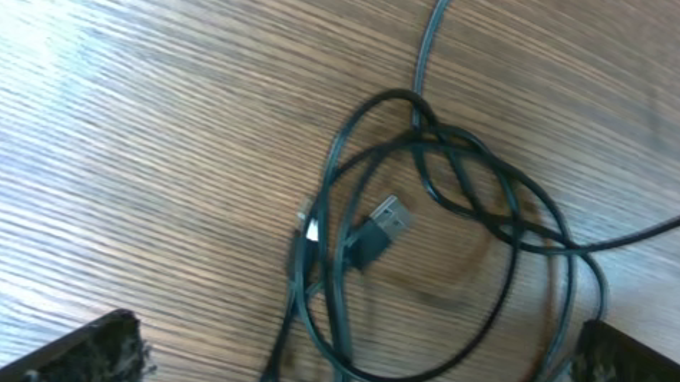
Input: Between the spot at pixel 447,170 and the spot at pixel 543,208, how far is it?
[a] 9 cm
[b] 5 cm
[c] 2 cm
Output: b
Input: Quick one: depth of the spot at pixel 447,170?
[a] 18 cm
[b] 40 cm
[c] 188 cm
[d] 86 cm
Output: a
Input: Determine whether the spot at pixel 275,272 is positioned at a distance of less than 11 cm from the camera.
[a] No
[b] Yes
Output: a
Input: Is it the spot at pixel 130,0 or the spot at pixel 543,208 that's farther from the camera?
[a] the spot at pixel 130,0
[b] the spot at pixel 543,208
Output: b
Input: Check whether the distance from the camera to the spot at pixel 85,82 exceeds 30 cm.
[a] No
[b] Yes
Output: a
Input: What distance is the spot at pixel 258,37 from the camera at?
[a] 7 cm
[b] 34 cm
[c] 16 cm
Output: c
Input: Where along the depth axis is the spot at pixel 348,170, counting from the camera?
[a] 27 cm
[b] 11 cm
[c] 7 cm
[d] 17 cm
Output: d
